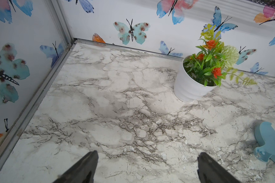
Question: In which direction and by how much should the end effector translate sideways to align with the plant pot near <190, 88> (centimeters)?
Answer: 13.2 cm to the right

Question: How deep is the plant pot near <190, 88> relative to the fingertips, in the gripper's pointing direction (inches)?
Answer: 9.0 in

